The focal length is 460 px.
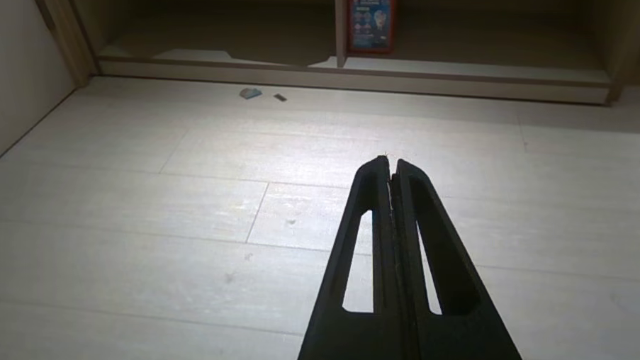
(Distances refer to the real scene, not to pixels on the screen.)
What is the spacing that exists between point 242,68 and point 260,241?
2.184 feet

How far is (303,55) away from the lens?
4.804 feet

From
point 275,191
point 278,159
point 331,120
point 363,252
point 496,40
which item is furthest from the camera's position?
point 496,40

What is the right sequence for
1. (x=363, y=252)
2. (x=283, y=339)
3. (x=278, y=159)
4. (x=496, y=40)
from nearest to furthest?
(x=283, y=339)
(x=363, y=252)
(x=278, y=159)
(x=496, y=40)

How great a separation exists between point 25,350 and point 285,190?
59.0 centimetres

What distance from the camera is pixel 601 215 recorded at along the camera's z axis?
0.996 m

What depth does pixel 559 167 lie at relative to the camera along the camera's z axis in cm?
112.4

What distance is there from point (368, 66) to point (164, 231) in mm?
764

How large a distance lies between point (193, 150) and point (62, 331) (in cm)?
54.0

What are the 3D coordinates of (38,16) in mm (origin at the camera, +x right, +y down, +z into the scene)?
(-786, -458, 1354)

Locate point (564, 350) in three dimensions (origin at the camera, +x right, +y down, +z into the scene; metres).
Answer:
(0.426, 0.296, 0.765)

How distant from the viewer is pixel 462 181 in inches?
43.51

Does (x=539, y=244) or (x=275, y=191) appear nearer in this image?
(x=539, y=244)

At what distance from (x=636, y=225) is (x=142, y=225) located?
43.17 inches

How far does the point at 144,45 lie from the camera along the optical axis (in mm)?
1556

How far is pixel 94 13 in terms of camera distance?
1.504 meters

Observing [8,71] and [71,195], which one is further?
[8,71]

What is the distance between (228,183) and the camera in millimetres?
1142

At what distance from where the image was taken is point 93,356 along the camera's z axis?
0.823 meters

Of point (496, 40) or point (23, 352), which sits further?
point (496, 40)

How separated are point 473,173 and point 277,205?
0.486 meters

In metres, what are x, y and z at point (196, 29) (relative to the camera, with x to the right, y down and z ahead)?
(-0.421, -0.520, 1.636)

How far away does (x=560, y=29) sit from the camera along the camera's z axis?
60.08 inches
